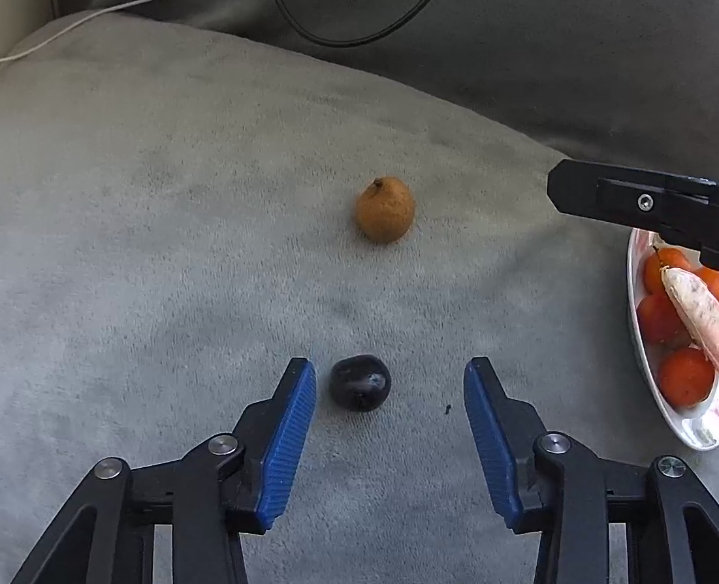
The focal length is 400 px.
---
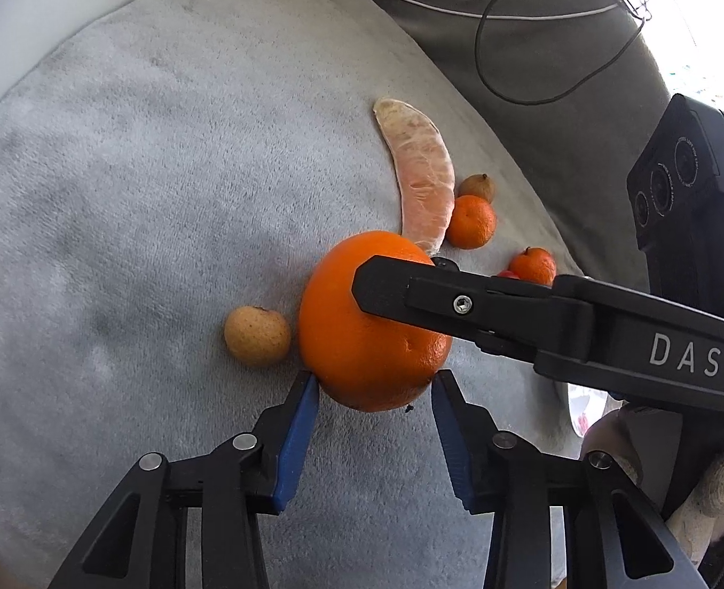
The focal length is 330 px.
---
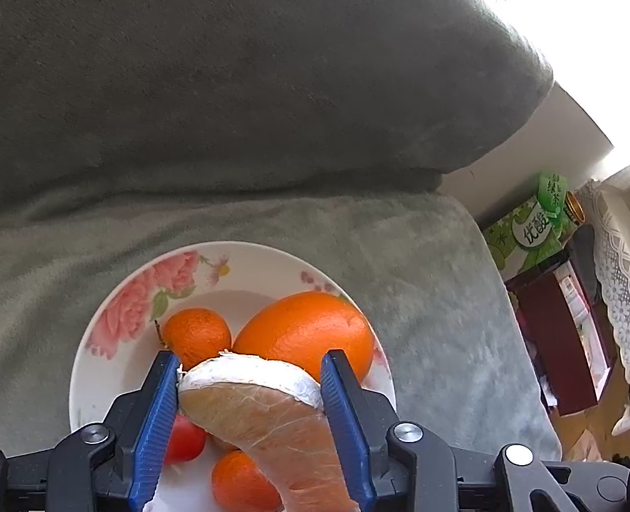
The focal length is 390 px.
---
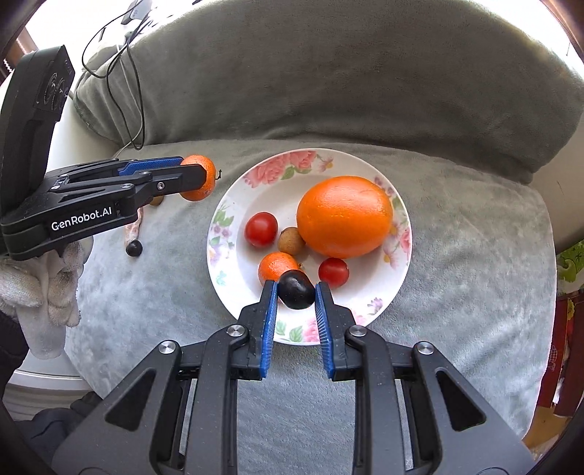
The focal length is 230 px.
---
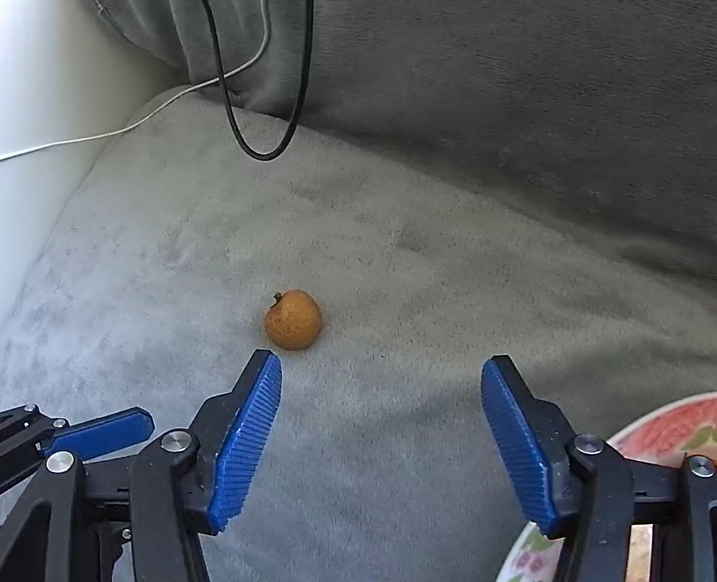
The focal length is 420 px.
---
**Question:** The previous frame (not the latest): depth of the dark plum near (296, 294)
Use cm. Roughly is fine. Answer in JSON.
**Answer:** {"answer_cm": 11}

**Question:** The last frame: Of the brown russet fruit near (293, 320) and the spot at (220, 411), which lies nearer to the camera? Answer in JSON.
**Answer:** {"answer": "spot at (220, 411)"}

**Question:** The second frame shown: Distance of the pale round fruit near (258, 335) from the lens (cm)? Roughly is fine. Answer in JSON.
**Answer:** {"answer_cm": 12}

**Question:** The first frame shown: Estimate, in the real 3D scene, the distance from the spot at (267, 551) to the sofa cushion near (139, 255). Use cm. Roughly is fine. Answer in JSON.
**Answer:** {"answer_cm": 13}

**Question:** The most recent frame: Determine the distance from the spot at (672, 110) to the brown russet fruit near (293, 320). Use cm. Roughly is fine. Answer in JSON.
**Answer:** {"answer_cm": 18}

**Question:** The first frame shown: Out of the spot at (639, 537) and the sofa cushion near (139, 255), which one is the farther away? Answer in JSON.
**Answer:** {"answer": "sofa cushion near (139, 255)"}

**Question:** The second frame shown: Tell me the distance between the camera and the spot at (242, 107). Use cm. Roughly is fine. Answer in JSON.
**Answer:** {"answer_cm": 14}

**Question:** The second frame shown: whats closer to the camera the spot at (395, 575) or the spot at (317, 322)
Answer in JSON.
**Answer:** {"answer": "spot at (317, 322)"}

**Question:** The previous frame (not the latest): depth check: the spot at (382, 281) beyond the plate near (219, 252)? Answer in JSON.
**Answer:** {"answer": false}

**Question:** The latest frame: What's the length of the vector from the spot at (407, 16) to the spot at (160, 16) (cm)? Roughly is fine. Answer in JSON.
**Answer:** {"answer_cm": 21}

